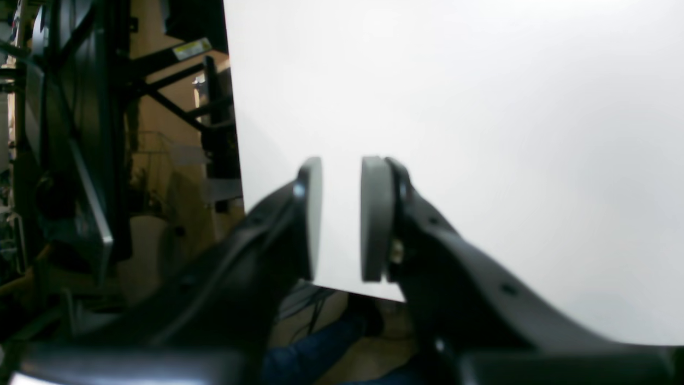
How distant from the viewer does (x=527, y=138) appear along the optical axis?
0.174 metres

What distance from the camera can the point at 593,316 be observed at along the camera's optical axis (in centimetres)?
15.7

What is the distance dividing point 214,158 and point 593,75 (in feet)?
3.694

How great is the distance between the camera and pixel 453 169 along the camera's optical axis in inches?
7.99

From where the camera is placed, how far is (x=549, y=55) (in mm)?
163

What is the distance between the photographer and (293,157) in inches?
12.09

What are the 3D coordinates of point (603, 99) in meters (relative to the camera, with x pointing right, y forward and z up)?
(0.135, 0.150, 0.048)

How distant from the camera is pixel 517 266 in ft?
0.591

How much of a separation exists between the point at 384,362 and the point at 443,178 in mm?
1118

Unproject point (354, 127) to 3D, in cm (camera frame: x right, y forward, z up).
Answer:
(1.1, 25.5, 5.5)

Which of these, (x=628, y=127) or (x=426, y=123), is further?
(x=426, y=123)

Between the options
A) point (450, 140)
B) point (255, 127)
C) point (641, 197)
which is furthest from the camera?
point (255, 127)

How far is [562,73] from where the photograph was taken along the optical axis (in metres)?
0.160

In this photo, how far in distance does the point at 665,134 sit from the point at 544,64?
0.066 m

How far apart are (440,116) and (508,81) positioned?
4.5 centimetres

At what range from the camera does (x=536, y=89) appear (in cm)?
16.9

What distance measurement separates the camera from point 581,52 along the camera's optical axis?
154 millimetres

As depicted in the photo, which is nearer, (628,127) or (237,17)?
(628,127)

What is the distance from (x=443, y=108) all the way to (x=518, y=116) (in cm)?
4.7

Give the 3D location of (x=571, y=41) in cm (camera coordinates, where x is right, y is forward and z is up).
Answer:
(12.3, 15.7, 8.1)

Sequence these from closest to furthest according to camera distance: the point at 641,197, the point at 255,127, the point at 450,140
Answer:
the point at 641,197, the point at 450,140, the point at 255,127

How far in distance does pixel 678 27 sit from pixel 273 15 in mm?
312
